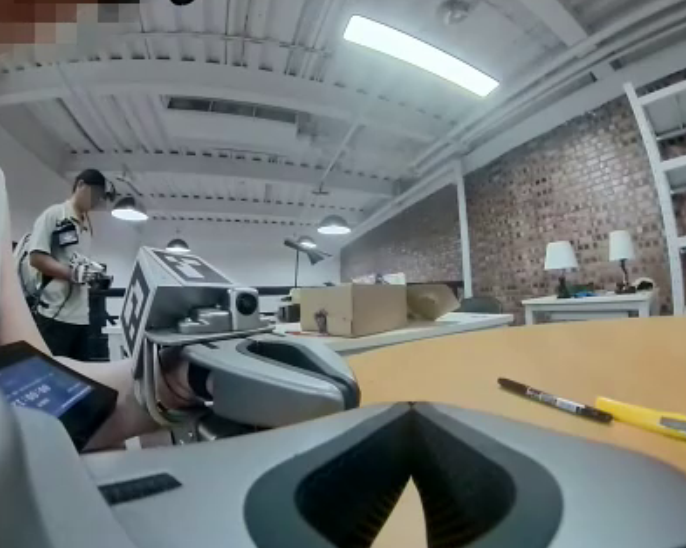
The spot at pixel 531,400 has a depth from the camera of 20.3 cm.
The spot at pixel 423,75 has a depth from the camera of 200.5 cm.
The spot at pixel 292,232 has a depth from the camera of 535.9 cm.
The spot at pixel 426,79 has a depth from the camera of 204.4 cm.
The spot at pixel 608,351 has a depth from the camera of 26.8 cm.
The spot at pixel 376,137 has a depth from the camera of 307.4 cm.
